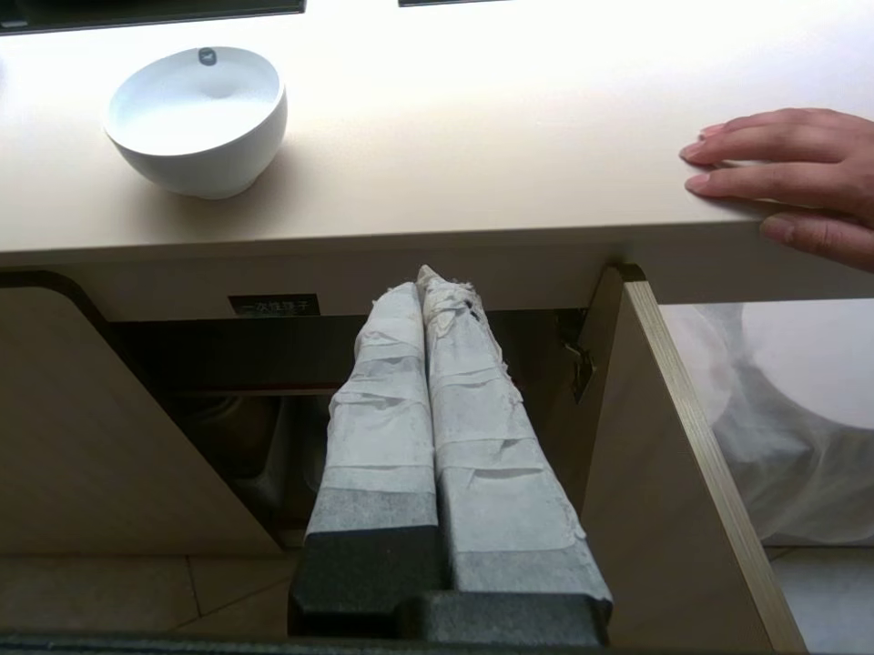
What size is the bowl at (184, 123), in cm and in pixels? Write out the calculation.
Real size ≈ 11.1 cm
Edges: (104, 123), (285, 123)
Size in the image = 285 − 104 = 181 px
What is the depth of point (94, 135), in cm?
44.7
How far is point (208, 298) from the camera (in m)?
0.446
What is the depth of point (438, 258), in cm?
38.7
